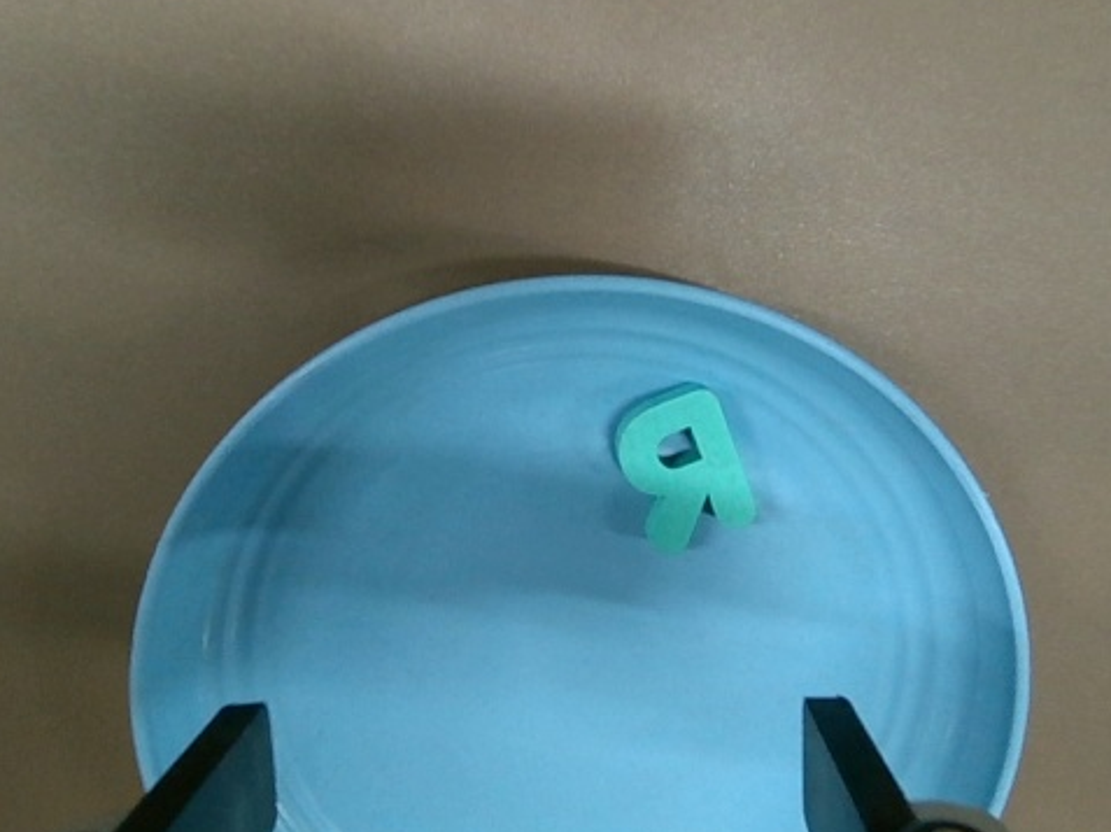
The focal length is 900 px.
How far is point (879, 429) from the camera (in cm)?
19.5
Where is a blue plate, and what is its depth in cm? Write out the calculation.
Pixel: (317, 637)
Edges: (138, 607), (1023, 607)
Span in pixels = 1023 − 138 = 885 px
Real span ≈ 18.8 cm
Depth = focal length × real span / span in pixels = 900 × 18.8 / 885 = 19.1 cm
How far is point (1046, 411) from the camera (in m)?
0.211
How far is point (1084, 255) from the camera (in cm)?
20.3
